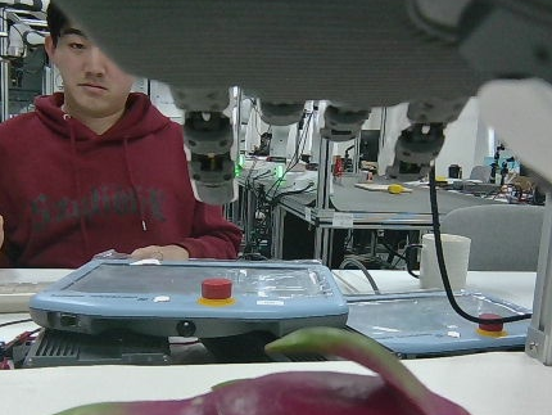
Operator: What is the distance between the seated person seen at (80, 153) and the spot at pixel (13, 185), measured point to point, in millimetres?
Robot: 134 millimetres or so.
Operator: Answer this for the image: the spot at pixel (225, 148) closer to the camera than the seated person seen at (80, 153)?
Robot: yes
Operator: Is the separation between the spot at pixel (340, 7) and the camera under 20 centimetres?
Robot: yes
